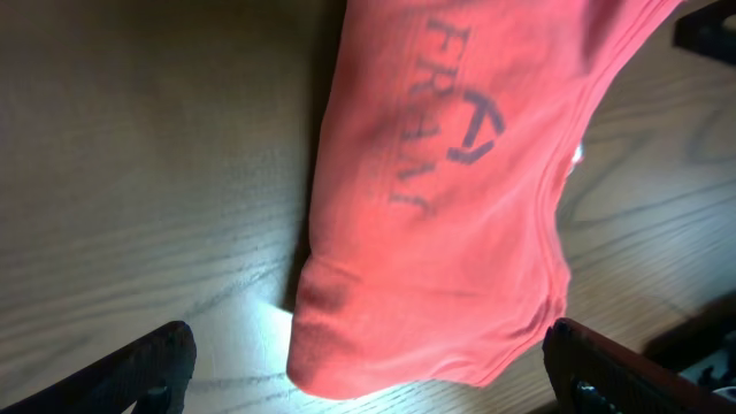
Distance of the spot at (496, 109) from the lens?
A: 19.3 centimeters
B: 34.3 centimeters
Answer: A
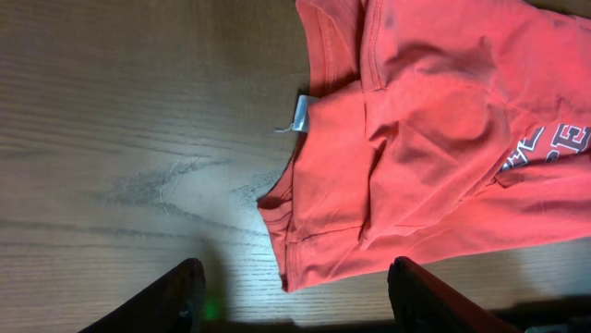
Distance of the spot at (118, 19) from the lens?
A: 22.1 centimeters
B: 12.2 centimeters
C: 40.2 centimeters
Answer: A
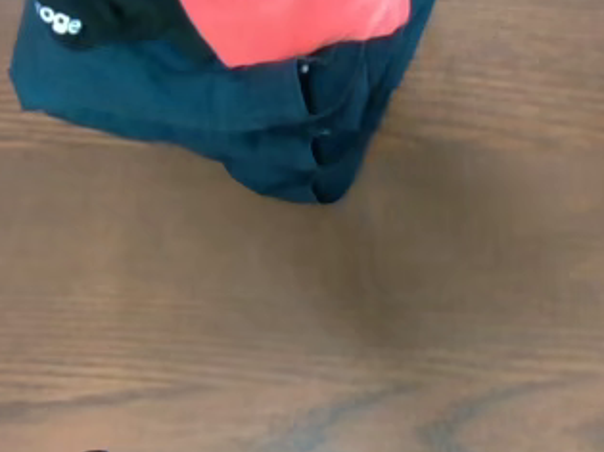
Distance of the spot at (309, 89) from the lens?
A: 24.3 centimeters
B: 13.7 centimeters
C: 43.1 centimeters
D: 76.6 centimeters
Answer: C
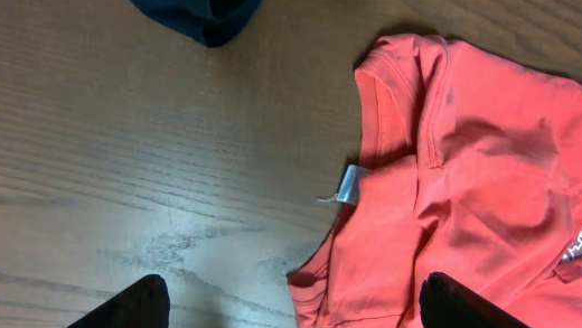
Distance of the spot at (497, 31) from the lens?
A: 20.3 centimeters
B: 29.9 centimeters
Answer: B
